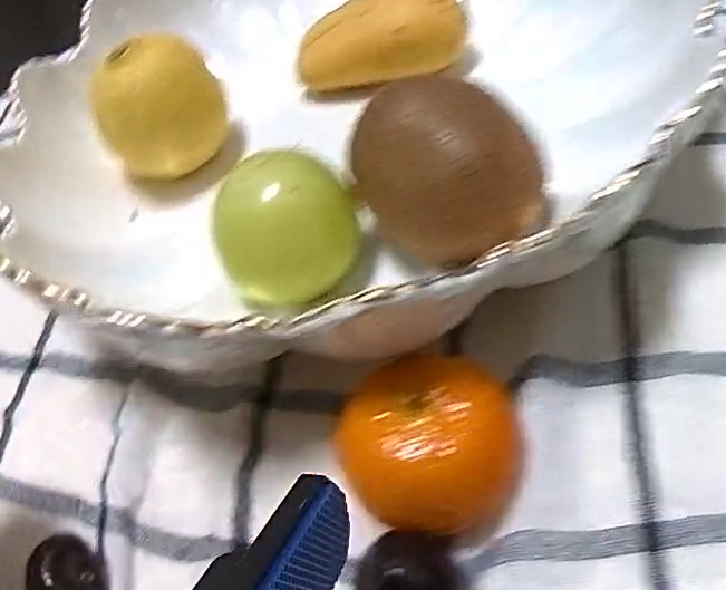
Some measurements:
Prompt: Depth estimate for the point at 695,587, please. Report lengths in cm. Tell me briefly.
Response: The camera is separated from the point at 695,587 by 14.7 centimetres.

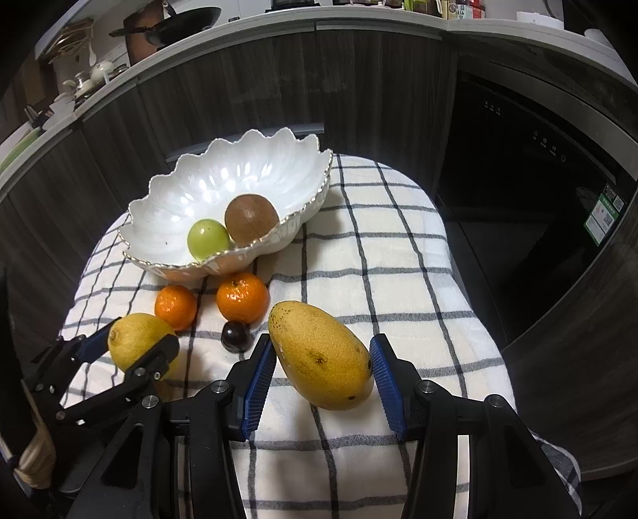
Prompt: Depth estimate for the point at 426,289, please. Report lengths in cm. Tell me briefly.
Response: The camera is separated from the point at 426,289 by 22.5 centimetres.

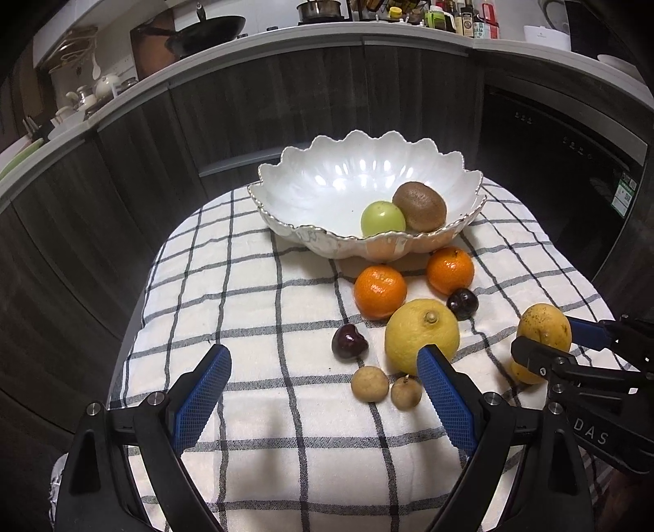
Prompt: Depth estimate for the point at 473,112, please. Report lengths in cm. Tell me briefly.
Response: The camera is separated from the point at 473,112 by 61.9 centimetres.

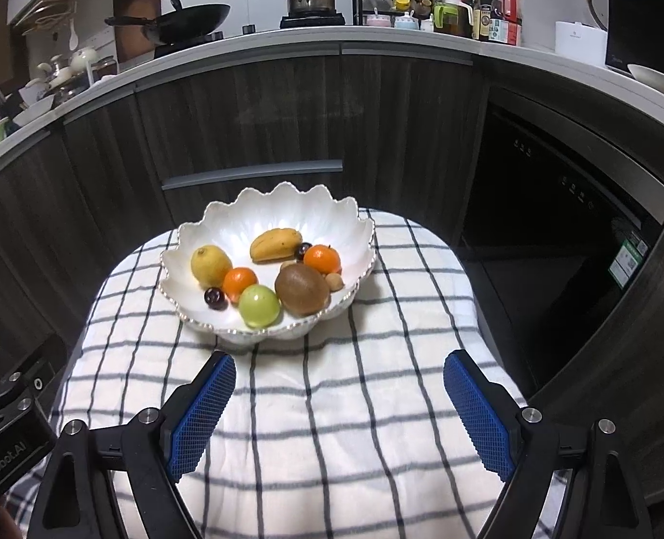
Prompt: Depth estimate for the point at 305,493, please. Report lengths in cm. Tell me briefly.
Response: The camera is separated from the point at 305,493 by 21.1 centimetres.

